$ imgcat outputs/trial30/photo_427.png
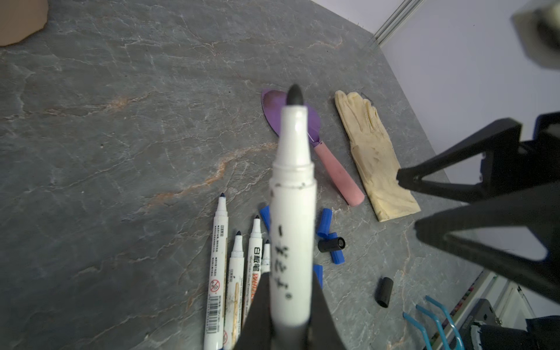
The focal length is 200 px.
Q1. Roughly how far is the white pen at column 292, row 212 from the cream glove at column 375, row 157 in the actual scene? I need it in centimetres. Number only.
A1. 35.7

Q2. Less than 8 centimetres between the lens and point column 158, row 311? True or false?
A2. false

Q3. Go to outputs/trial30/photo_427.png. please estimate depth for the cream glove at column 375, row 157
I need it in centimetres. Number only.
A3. 36.6

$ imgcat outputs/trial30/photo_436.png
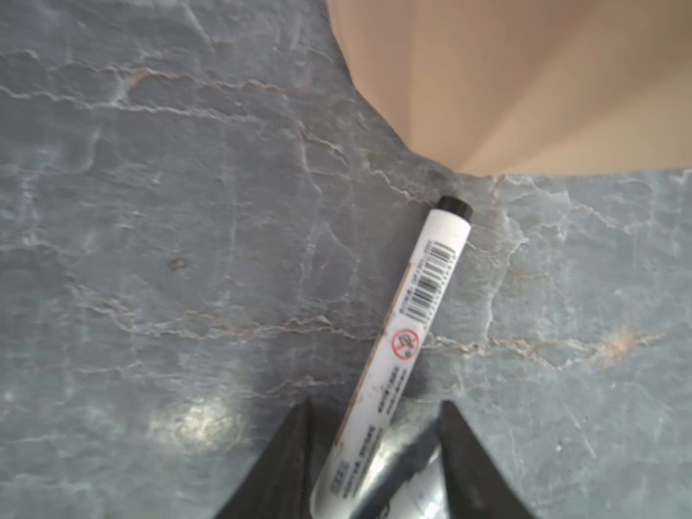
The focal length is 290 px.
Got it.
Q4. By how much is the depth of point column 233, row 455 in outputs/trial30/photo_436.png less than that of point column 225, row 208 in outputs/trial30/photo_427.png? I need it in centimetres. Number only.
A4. 9.9

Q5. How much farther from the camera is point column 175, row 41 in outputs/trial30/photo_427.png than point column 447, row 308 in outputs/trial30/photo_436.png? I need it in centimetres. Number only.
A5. 15.0

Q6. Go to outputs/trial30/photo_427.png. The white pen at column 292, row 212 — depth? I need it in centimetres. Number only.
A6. 5.3

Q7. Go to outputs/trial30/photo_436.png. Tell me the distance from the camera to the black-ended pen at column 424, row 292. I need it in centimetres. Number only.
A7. 9.8

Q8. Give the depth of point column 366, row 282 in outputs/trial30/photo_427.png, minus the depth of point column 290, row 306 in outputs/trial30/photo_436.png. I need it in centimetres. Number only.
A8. 16.3

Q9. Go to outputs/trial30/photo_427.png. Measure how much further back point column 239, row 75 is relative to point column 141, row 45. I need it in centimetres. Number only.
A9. 5.9

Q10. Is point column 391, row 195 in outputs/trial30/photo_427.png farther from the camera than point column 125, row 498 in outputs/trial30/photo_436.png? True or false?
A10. true

